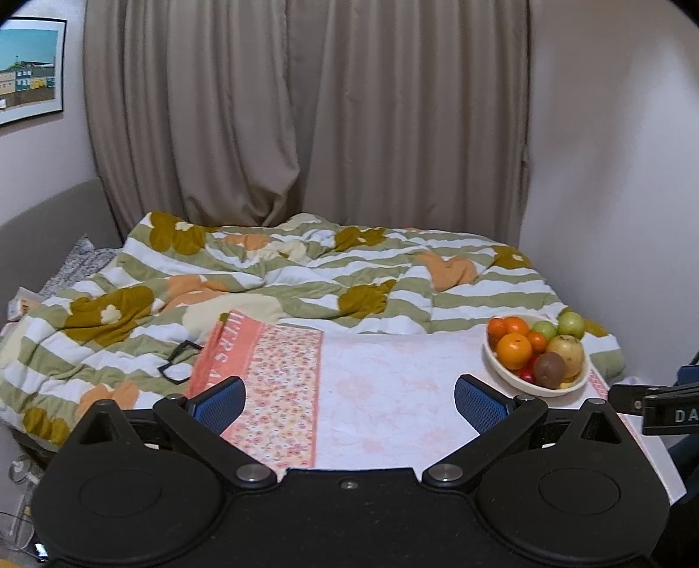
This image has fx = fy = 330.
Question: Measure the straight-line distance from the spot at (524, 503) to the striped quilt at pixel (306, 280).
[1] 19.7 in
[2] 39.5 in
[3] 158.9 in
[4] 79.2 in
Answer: 2

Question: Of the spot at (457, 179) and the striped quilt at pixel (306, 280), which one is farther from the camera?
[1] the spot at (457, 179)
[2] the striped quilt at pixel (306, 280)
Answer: 1

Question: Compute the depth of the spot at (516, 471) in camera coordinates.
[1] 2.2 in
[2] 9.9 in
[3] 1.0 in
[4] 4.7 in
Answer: 1

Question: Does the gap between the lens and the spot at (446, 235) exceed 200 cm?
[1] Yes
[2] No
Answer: 2

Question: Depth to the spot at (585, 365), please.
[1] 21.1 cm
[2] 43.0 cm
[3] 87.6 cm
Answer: 2

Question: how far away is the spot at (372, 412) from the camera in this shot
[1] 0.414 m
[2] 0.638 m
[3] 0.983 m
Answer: 1

